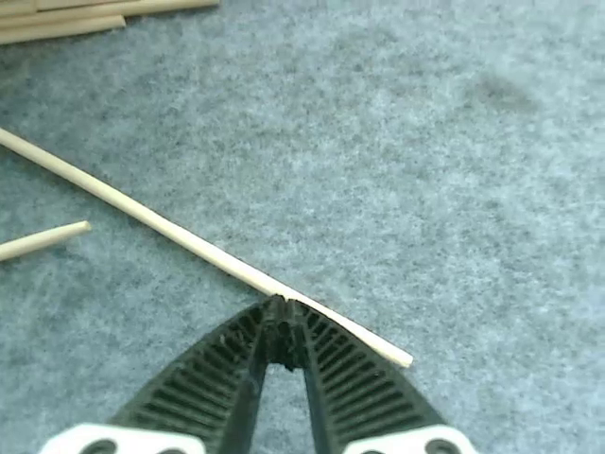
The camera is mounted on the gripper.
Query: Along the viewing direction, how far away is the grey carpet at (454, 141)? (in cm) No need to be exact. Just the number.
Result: 16
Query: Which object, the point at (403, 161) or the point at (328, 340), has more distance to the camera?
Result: point at (403, 161)
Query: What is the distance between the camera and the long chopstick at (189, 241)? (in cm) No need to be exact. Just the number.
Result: 15
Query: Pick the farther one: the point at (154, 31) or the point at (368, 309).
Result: point at (154, 31)
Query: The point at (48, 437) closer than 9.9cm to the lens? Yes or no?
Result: no
